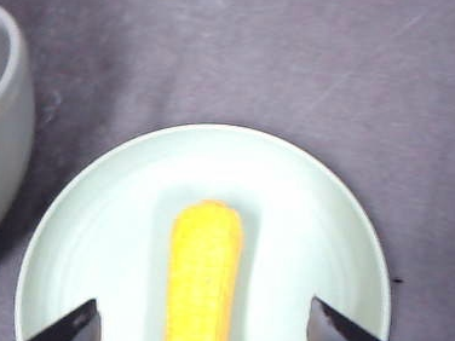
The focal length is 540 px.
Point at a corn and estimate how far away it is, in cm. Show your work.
Location: (208, 227)
Opposite edges: (165, 330), (228, 334)
Apparent size = √((228 − 165)² + (334 − 330)²) = 63 px
True size ≈ 3.2 cm
Distance = focal length × true size / apparent size = 540 × 3.2 / 63 = 27.4 cm
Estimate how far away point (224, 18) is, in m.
0.38
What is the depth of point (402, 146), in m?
0.34
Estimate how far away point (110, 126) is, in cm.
35.7
